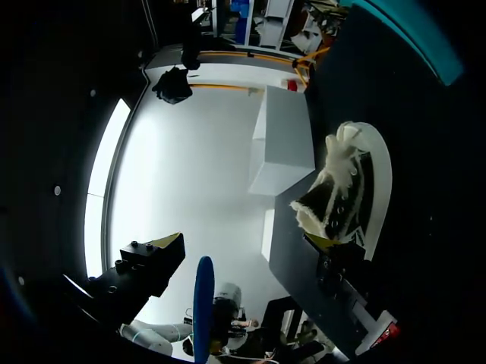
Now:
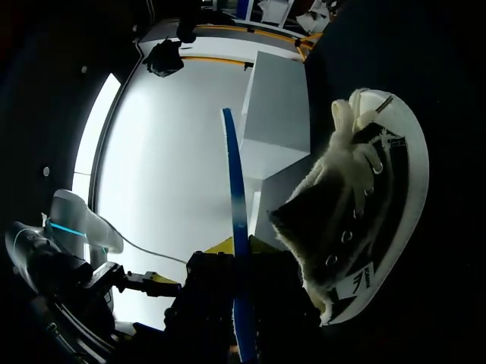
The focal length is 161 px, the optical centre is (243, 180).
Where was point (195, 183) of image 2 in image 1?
[208, 206]
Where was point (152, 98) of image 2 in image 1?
[162, 124]
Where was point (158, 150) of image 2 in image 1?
[171, 175]
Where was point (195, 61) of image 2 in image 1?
[202, 89]
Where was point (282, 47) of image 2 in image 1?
[281, 69]
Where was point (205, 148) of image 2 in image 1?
[216, 172]
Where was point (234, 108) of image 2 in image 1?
[241, 132]
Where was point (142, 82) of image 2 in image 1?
[151, 108]
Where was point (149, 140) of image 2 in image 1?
[161, 165]
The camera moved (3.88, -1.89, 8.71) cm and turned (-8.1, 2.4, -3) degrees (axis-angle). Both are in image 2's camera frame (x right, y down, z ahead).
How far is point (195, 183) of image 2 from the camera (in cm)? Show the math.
Match in image 1: (208, 206)
Lens distortion: small
Corrected for the turn = (208, 206) rotated by (8.1, -2.4, 3) degrees = (201, 181)
Parallax in x = 201 - 195 = 6 px, too small to triangulate
Depth by eye ~ 152.6 cm
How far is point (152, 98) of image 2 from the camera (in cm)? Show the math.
Match in image 1: (162, 124)
Lens distortion: too large to triangulate
Depth by eye ~ 153.2 cm
